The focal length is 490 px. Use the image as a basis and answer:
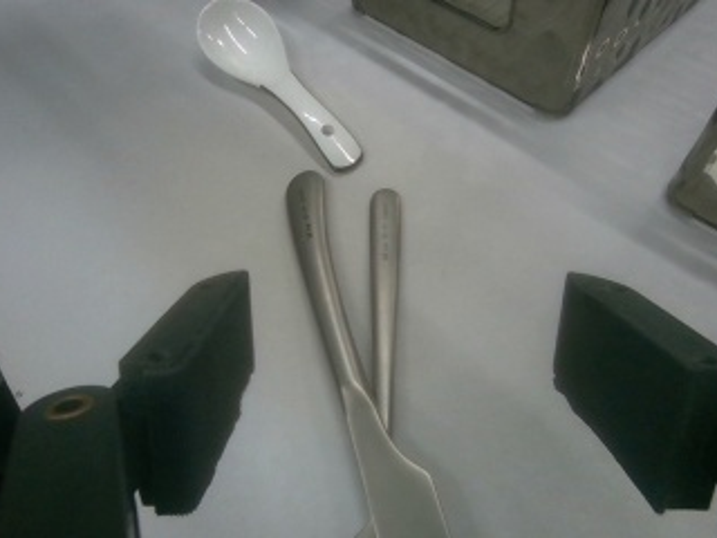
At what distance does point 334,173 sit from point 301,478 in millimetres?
132

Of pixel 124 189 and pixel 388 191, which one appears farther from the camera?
pixel 124 189

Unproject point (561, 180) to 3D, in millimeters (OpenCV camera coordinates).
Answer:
(88, -39, 211)

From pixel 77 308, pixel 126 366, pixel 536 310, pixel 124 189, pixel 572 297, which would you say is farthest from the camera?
pixel 124 189

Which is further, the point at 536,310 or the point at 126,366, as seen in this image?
the point at 536,310

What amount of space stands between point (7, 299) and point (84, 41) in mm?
182

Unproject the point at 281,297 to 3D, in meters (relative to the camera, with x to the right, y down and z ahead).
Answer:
(-0.031, 0.011, 0.197)

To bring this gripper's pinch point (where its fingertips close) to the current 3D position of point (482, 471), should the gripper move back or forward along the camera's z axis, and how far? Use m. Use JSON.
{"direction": "forward", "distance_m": 0.045}

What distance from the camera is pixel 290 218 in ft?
0.707

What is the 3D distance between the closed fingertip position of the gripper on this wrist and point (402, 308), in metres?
0.078

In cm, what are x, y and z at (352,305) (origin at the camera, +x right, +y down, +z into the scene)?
(-0.2, 1.5, 19.2)

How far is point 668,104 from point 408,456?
0.200 m

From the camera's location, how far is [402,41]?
0.270 meters

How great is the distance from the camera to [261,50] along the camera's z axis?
0.269m

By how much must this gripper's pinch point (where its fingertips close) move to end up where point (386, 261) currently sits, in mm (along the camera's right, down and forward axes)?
(2, -10, 85)

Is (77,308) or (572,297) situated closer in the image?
(572,297)

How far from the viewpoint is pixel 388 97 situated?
249 mm

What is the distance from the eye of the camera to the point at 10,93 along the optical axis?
28.5cm

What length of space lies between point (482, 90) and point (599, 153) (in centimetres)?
6.5

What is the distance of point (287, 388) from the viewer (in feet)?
0.584

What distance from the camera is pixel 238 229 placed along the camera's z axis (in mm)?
217

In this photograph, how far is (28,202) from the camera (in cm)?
23.9

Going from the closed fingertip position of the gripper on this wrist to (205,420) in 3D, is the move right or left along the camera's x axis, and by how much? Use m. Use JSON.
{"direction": "left", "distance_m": 0.032}

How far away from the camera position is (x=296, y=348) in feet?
0.609

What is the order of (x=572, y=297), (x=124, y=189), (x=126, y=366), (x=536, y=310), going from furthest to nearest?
1. (x=124, y=189)
2. (x=536, y=310)
3. (x=572, y=297)
4. (x=126, y=366)

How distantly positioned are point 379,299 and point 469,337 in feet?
0.120

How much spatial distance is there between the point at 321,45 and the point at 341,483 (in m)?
0.230
